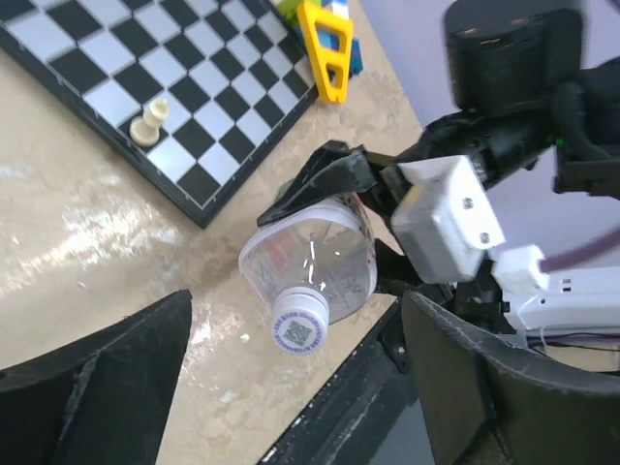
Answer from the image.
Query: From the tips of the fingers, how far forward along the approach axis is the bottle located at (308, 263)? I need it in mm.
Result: It's 57 mm.
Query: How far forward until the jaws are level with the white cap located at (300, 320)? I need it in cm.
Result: 1.3 cm ahead.
